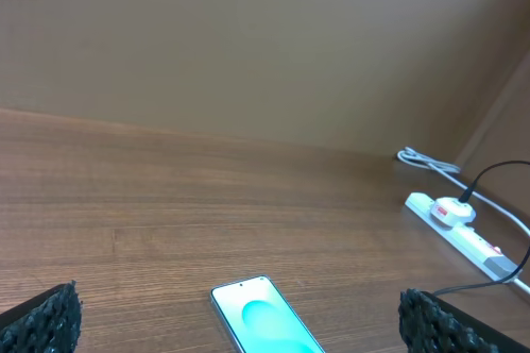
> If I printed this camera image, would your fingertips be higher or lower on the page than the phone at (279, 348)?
Higher.
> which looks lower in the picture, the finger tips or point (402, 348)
Point (402, 348).
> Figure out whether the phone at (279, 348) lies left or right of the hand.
Right.
